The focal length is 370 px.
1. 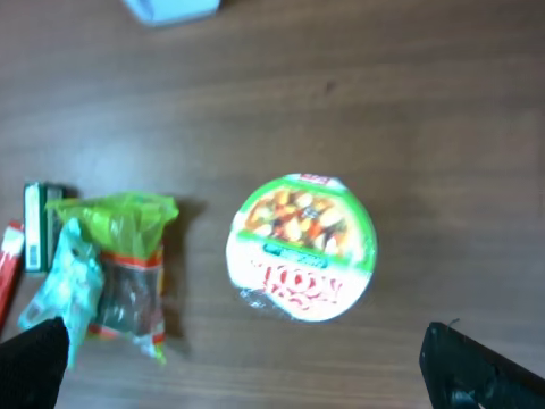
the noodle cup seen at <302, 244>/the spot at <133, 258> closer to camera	The noodle cup seen at <302, 244>.
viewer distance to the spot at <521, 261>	0.319 m.
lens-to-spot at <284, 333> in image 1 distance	0.347 m.
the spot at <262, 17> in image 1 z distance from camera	0.360 m.
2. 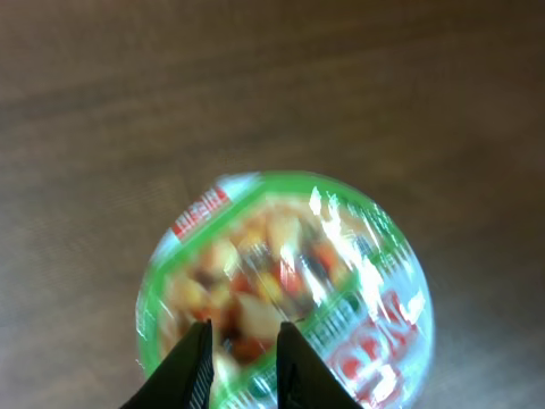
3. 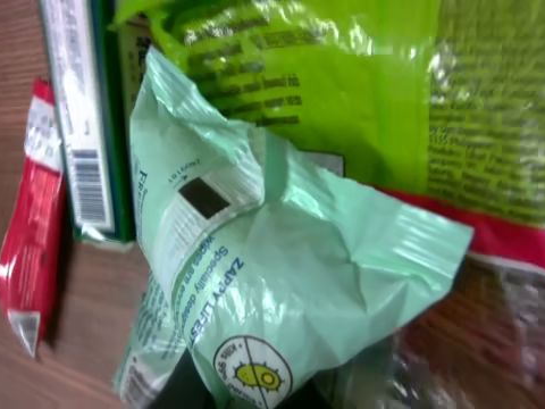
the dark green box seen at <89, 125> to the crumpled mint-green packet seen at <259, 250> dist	0.073 m.
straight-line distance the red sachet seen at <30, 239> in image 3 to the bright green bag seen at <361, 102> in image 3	0.158 m.
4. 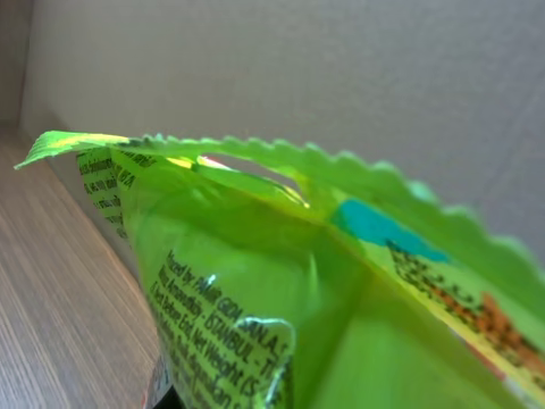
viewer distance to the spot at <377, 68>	0.197 m.
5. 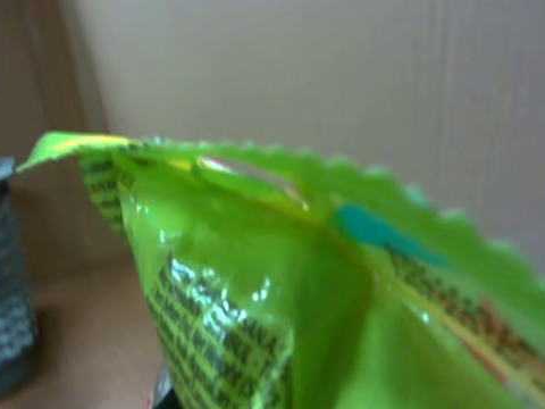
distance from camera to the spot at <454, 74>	0.176 m.
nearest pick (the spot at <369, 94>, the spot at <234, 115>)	The spot at <369, 94>.
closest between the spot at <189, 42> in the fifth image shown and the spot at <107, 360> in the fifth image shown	The spot at <189, 42> in the fifth image shown.
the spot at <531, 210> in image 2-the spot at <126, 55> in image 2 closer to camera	The spot at <126, 55> in image 2.
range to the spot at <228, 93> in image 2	0.222 m.
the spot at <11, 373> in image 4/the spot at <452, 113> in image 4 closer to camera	The spot at <452, 113> in image 4.
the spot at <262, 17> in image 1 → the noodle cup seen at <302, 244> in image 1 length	0.243 m.
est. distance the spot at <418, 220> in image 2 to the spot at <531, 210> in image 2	0.096 m.
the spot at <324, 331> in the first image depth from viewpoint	0.342 m.
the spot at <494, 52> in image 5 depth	0.161 m.
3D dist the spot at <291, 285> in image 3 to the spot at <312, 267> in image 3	0.005 m.
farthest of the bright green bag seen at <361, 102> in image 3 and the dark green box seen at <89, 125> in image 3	The dark green box.
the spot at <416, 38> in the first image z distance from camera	0.337 m.
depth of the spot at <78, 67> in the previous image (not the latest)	0.467 m.
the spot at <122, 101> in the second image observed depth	0.203 m.
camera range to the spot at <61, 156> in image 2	0.192 m.
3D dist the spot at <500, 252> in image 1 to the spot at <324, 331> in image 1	0.163 m.
